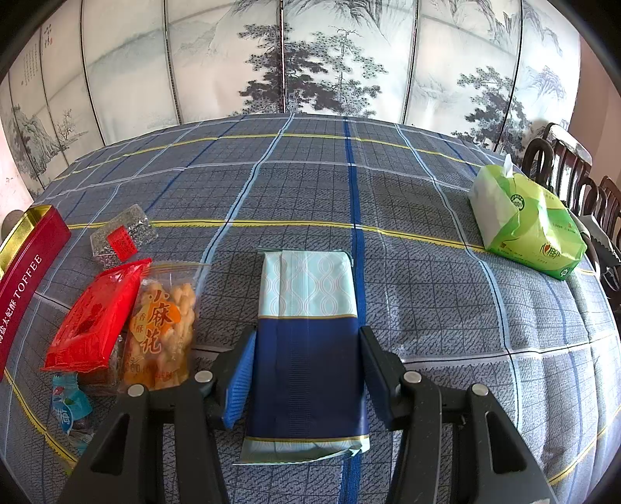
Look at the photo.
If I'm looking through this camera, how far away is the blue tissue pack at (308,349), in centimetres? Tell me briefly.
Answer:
The blue tissue pack at (308,349) is at a depth of 10.5 cm.
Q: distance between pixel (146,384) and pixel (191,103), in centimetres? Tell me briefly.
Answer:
A string stretched from pixel (146,384) to pixel (191,103) would measure 109.1 cm.
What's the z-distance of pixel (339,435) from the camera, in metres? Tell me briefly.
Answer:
From the lens, pixel (339,435) is about 0.079 m away.
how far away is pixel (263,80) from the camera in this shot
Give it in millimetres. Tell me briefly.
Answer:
The z-distance from the camera to pixel (263,80) is 674 mm.
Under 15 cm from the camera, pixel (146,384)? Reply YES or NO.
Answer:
YES
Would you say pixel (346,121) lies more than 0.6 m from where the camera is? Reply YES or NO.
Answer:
NO
